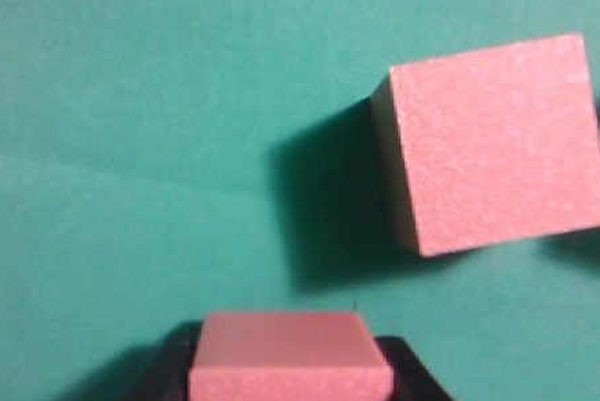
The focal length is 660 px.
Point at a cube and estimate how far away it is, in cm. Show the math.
Position in the image: (489, 134)
Edge pixels: (474, 51), (506, 239)
Apparent span = sqrt((506 - 474)^2 + (239 - 51)^2) = 191 px
Real span ≈ 3.0 cm
Depth = focal length * real span / apparent span = 660 * 3.0 / 191 = 10.4 cm
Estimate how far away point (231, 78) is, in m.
0.134
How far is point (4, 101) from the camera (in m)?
0.137
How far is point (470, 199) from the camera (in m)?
0.104
